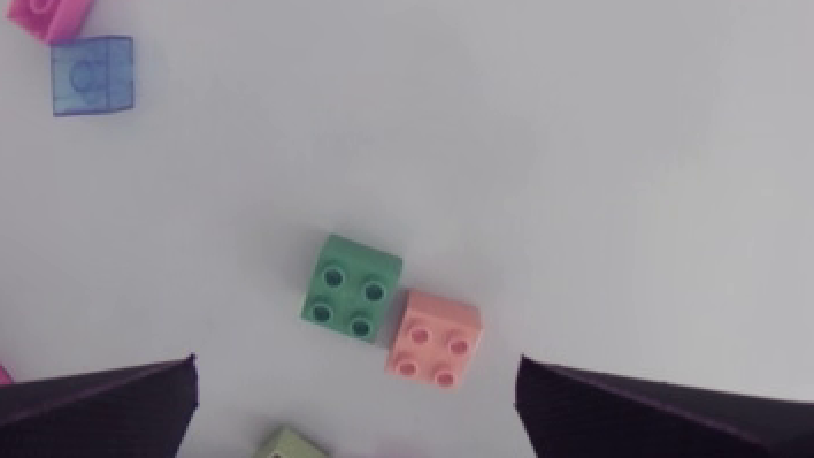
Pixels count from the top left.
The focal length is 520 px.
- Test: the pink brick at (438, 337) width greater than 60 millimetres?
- no
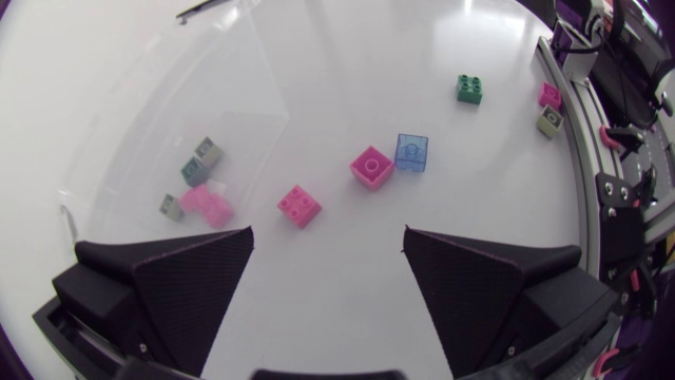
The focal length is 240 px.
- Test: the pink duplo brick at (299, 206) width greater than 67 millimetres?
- no
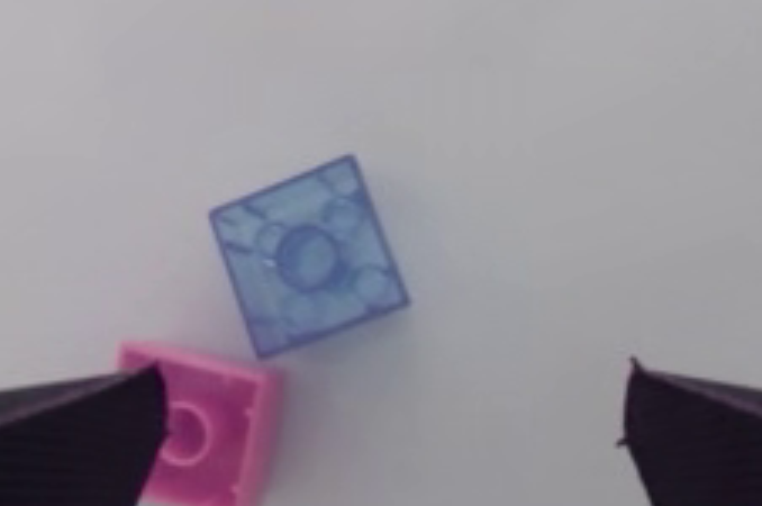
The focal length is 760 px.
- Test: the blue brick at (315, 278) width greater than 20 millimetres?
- yes
